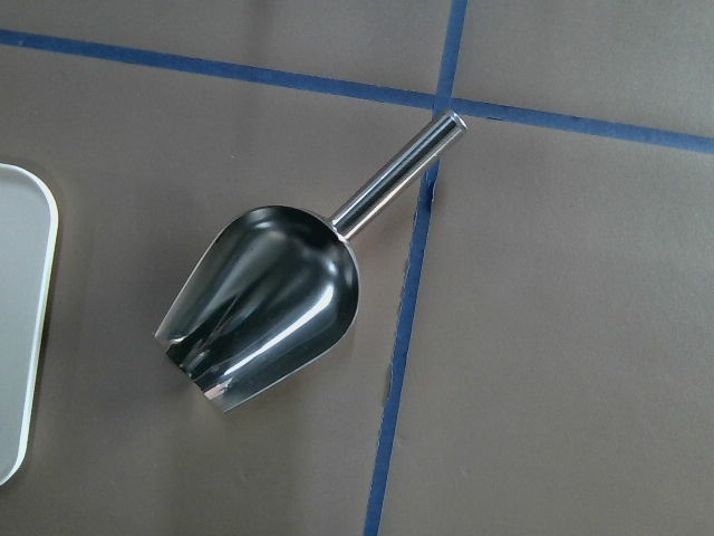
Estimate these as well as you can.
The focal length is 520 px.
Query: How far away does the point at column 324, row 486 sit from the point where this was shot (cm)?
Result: 35.7 cm
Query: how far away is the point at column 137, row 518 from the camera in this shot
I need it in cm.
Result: 36.1 cm
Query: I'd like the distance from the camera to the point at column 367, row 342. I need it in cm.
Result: 35.3 cm
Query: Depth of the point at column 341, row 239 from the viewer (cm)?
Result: 30.5 cm
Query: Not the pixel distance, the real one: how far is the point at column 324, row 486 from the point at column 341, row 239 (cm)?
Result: 17.6 cm
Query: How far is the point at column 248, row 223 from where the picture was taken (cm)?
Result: 31.3 cm
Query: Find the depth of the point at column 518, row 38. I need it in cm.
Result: 34.3 cm
